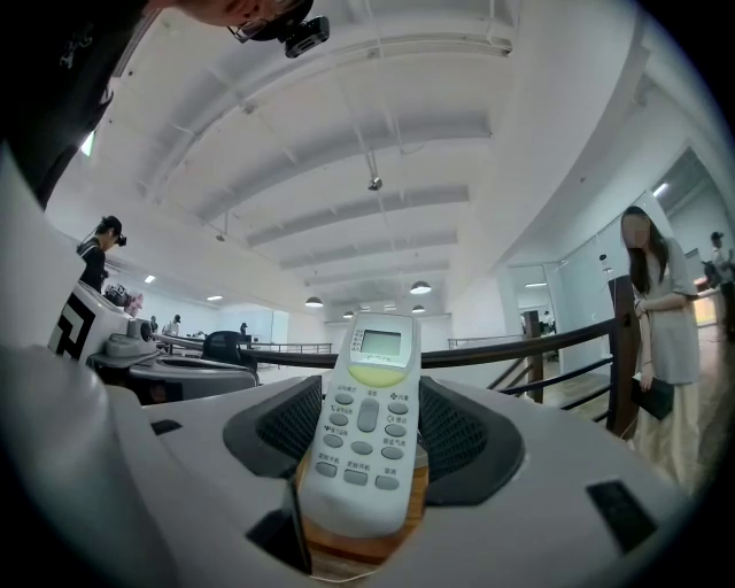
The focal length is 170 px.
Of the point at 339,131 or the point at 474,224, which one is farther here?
the point at 474,224

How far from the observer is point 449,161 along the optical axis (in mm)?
2357

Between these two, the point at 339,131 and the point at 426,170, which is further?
the point at 426,170

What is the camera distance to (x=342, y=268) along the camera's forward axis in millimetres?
5763

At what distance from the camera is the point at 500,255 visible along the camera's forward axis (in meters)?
2.302

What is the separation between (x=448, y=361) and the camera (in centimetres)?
74.2

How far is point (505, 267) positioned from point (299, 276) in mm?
6282

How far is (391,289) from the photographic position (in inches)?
269.96

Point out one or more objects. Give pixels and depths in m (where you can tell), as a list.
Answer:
- person (662,327)
- white remote control (374,386)
- dark railing (517,346): 0.669 m

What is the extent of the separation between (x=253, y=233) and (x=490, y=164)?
209.73 inches

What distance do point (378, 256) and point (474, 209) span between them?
2932 millimetres

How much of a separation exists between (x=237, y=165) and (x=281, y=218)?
160.1cm

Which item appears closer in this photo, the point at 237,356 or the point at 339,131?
the point at 237,356

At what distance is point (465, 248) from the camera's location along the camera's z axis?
3.827m

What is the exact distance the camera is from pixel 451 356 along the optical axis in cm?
74.3

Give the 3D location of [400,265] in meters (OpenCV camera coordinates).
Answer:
(1.047, -0.890, 5.686)

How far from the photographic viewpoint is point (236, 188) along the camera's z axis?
8.214 ft

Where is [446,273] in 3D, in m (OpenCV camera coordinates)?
(2.789, -0.674, 5.945)
